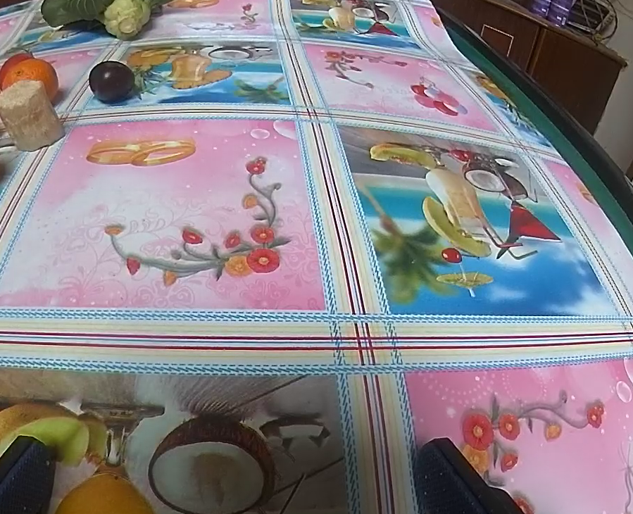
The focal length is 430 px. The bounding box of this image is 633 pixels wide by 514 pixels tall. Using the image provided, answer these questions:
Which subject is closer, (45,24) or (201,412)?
(201,412)

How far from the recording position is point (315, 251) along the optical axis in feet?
0.530

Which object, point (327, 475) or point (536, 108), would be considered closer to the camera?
point (327, 475)

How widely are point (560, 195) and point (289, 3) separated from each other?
1.074 ft

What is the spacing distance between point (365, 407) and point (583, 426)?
0.282 ft

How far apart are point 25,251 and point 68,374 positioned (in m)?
0.062

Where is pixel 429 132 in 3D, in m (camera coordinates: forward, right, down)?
(0.245, 0.069, -0.074)

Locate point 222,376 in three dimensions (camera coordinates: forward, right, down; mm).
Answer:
(120, -27, 35)

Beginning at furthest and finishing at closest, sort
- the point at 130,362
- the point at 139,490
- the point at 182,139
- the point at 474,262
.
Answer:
1. the point at 182,139
2. the point at 474,262
3. the point at 130,362
4. the point at 139,490

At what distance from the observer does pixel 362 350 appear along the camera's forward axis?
134 millimetres

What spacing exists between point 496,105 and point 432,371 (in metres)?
0.259

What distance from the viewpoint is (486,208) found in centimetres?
20.3

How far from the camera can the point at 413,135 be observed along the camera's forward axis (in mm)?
239

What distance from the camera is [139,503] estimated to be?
90 mm

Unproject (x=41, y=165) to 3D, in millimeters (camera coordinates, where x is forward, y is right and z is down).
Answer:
(179, -131, -50)

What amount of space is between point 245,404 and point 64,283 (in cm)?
7.9

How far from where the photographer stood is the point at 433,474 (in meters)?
0.098

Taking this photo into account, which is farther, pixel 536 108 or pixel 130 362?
pixel 536 108

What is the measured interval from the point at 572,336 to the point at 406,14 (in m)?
0.401

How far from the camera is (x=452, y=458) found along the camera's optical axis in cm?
9.5

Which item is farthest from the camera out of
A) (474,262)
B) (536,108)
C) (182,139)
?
(536,108)

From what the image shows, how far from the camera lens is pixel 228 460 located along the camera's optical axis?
0.339 ft

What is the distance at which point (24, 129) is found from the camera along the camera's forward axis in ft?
0.573
